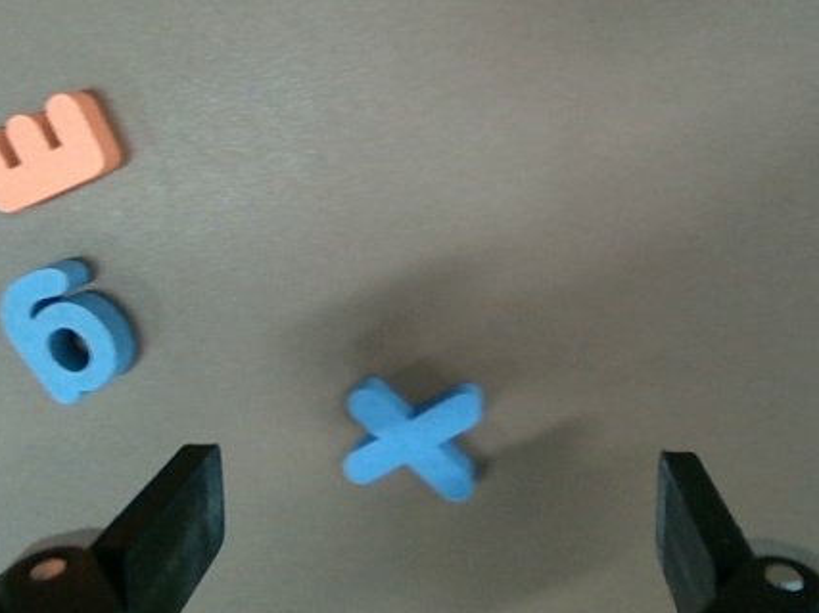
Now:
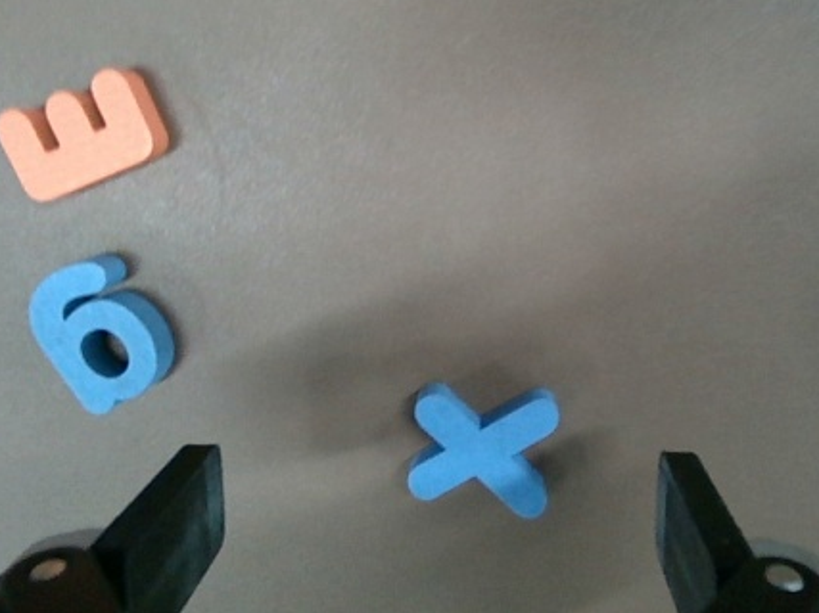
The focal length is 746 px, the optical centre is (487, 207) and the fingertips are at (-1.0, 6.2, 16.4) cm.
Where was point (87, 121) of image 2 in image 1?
[44, 140]
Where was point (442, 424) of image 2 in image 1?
[373, 415]
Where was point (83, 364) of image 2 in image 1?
[50, 360]
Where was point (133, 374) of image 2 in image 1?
[95, 368]
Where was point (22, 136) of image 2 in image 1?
out of view
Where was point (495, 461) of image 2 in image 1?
[424, 449]
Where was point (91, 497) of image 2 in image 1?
[66, 479]
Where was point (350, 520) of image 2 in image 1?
[296, 502]
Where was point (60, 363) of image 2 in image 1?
[30, 358]
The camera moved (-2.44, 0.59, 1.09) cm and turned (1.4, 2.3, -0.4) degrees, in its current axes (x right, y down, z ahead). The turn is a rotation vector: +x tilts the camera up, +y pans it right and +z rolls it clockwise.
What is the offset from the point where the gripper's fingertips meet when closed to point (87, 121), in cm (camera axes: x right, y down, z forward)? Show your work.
In image 1: (44, 140)
Lens distortion: small
Corrected for the turn = (44, 140) rotated by (-1.4, -2.3, 0.4) degrees = (4, 154)
Shift in x = 4 - 87 = -83 px
Pixels from centre = 4 - 487 = -483 px
Depth = (focal length × move right - pixels from centre × move ahead) / shift = (746 × (-2.44) - (-483) × 1.09) / (-83) = (-1820.24 - (-526.47)) / (-83) = -1293.77 / (-83) = 15.6 cm
Right of the camera = (x - centre x) × depth / focal length = (87 - 487) × 15.6 / 746 = -8.4 cm
Down from the camera = (y - centre y) × depth / focal length = (121 - 207) × 15.6 / 746 = -1.8 cm
From the fingertips = (right, down, depth) - fingertips = (-8.4, -1.8, 15.6) - (-1.0, 6.2, 16.4) = (-7.4, -8.0, -0.8) cm
Between the fingers? no
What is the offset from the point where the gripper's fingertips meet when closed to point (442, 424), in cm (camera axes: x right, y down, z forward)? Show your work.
In image 1: (373, 415)
Lens distortion: small
Corrected for the turn = (373, 415) rotated by (-1.4, -2.3, 0.4) degrees = (340, 435)
Shift in x = 340 - 442 = -102 px
Pixels from centre = 340 - 487 = -147 px
Depth = (focal length × move right - pixels from centre × move ahead) / shift = (746 × (-2.44) - (-147) × 1.09) / (-102) = (-1820.24 - (-160.23)) / (-102) = -1660.01 / (-102) = 16.3 cm
Right of the camera = (x - centre x) × depth / focal length = (442 - 487) × 16.3 / 746 = -1.0 cm
Down from the camera = (y - centre y) × depth / focal length = (424 - 207) × 16.3 / 746 = 4.7 cm
From the fingertips = (right, down, depth) - fingertips = (-1.0, 4.7, 16.3) - (-1.0, 6.2, 16.4) = (0.0, -1.5, -0.1) cm
Between the fingers? maybe
